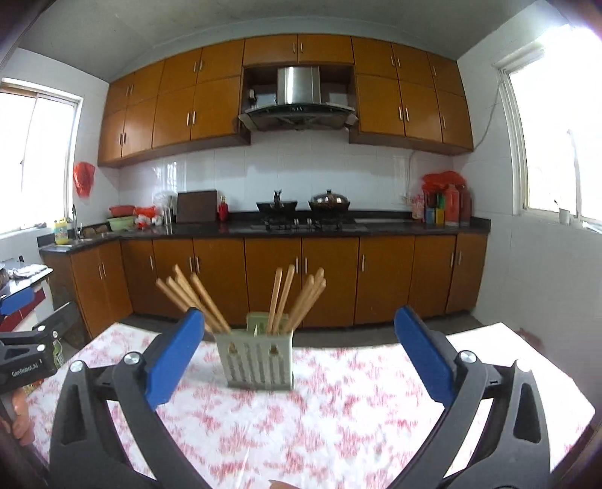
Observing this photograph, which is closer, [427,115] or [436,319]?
[427,115]

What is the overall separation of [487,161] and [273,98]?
79.25 inches

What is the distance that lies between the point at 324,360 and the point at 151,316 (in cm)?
190.5

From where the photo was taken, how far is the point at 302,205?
6.725 feet

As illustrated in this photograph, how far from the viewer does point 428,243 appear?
4.930ft

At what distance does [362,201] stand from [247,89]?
144.7 cm

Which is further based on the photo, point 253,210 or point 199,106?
point 253,210

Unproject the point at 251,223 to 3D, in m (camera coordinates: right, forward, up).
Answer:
(-0.396, 1.840, 0.180)

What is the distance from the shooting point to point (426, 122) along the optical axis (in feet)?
4.99

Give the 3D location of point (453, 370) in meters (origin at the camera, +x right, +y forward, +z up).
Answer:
(0.056, 0.062, -0.046)

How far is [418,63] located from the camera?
139.2 cm

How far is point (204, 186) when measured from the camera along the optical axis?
2.03m

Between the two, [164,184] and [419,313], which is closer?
[419,313]

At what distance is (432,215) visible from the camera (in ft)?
6.06

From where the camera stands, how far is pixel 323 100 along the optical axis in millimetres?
1855

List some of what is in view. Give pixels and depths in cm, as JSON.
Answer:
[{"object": "floral-clothed worktop", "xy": [339, 414], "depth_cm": 32.2}, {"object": "pale green slotted chopstick holder", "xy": [260, 361], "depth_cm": 36.6}]

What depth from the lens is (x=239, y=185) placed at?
6.641 ft

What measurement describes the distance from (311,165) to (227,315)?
1.45 m
